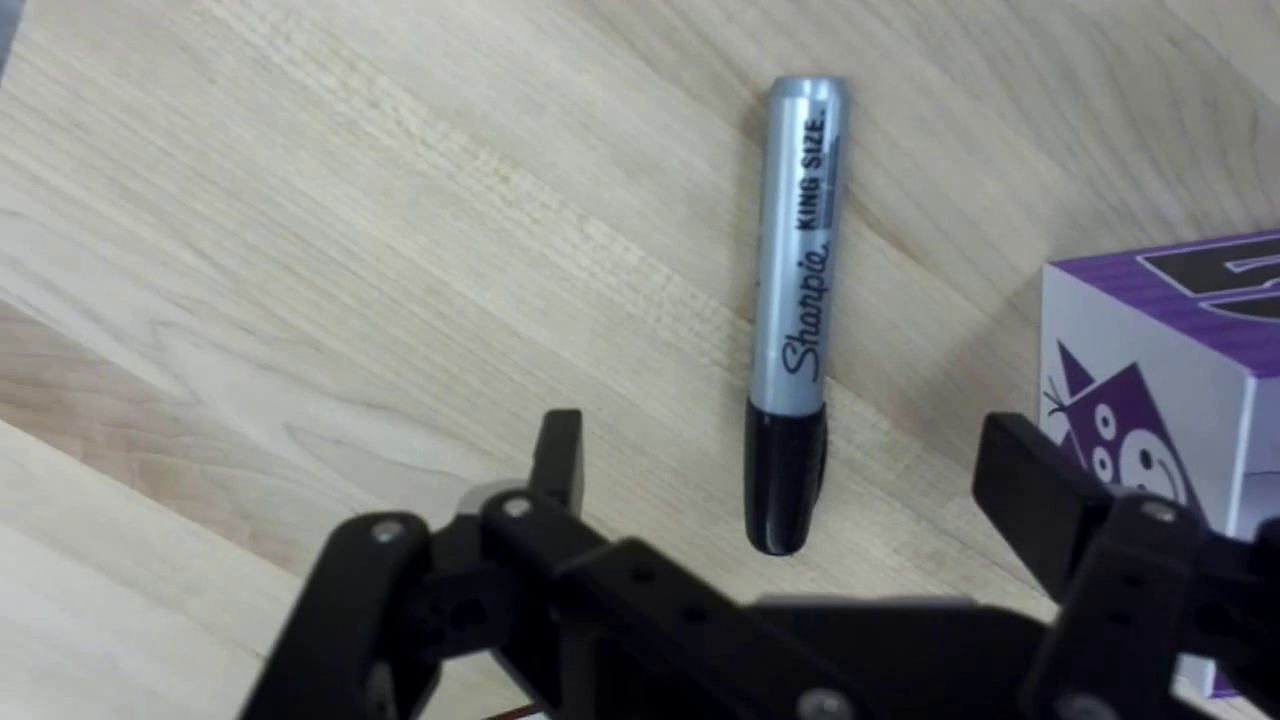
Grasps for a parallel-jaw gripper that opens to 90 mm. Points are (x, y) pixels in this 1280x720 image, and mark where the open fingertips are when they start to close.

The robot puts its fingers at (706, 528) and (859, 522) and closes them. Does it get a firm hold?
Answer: No

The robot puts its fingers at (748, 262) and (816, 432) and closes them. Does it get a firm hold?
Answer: No

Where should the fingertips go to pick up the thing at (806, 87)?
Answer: [[712, 331], [857, 333]]

